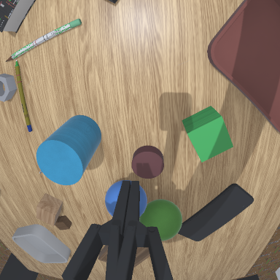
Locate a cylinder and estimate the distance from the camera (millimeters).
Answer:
(147, 162), 261 millimeters

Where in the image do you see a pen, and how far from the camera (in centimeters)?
(22, 97), 24.6 centimeters

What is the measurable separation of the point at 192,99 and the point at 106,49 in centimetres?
13.1

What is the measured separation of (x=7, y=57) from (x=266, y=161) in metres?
0.464

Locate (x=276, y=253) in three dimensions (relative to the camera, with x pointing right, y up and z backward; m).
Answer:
(1.624, -1.381, -1.524)

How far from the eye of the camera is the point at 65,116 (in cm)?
26.2

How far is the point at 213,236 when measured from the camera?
36.3 centimetres

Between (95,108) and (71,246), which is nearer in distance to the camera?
(95,108)

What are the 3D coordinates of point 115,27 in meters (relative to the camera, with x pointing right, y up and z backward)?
(-0.032, 0.142, -0.205)

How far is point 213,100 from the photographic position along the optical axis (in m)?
0.237

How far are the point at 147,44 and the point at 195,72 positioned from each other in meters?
0.071

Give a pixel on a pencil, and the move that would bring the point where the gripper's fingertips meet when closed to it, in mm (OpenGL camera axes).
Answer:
[45,38], offset (-121, 183, -27)

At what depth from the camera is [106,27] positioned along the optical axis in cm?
20.6

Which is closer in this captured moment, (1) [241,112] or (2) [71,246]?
(1) [241,112]

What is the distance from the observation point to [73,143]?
0.632ft

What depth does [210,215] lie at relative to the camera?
320 millimetres

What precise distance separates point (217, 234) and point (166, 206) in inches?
7.54

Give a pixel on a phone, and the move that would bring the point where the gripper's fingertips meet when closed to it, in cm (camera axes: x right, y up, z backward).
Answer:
(217, 213), offset (15.4, -9.4, -13.9)

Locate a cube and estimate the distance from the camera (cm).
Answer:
[208,133], 21.0 cm

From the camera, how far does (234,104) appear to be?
0.775ft

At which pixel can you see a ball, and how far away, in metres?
(162, 218), 0.260 metres

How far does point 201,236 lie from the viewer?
351 mm
